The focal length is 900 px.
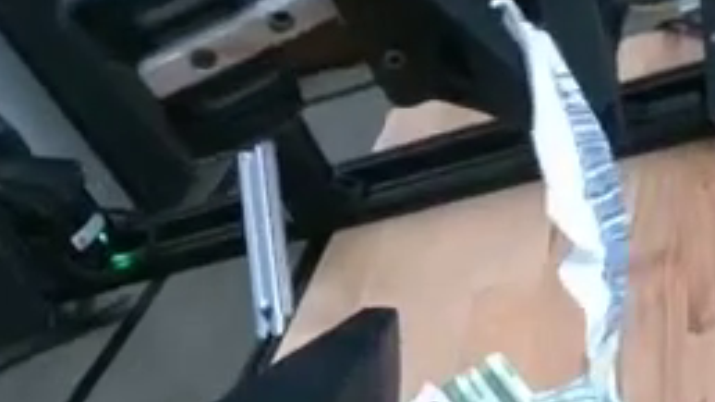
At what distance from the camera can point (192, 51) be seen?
0.722 ft

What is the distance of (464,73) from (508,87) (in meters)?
0.029

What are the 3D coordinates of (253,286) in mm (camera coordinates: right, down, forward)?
(-67, 58, 640)

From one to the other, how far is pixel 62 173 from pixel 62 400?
6.218ft

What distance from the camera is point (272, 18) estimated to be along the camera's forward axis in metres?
0.218

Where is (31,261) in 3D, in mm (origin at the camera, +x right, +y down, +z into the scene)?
(-260, 49, 801)

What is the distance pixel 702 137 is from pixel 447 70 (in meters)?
0.411

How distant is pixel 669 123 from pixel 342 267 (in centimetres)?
25.0

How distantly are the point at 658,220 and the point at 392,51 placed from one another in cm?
36.0

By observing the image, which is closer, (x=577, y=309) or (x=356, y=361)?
(x=356, y=361)

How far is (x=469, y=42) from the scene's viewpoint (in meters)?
0.174

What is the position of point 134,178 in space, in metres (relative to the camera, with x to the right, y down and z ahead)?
(-0.640, -0.069, 2.839)

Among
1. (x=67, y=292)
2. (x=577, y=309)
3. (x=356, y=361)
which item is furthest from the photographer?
(x=67, y=292)

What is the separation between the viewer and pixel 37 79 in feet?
8.858

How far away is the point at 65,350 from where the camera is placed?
9.104 ft

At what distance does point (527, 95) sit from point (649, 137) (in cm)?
44.3

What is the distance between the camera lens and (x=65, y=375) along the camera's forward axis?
2.648 metres

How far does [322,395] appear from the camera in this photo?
0.082 m

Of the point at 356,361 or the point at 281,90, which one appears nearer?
the point at 356,361

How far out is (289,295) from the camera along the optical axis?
638mm

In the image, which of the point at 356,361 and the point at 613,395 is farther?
the point at 613,395

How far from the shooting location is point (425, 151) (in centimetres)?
69.3

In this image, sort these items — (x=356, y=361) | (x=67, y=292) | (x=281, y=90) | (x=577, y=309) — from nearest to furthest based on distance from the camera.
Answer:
(x=356, y=361), (x=281, y=90), (x=577, y=309), (x=67, y=292)
